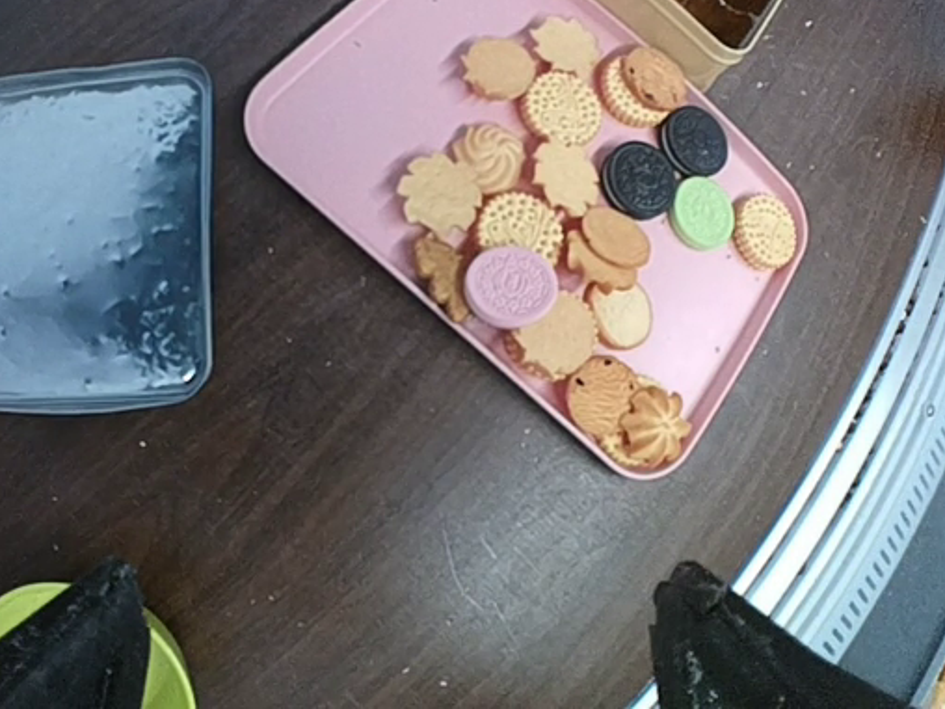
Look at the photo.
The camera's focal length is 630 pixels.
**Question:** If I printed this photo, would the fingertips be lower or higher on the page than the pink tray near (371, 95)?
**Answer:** lower

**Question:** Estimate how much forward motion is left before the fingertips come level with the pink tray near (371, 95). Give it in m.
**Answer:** 0.285 m

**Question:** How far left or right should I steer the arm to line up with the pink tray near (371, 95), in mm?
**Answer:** 17 mm left

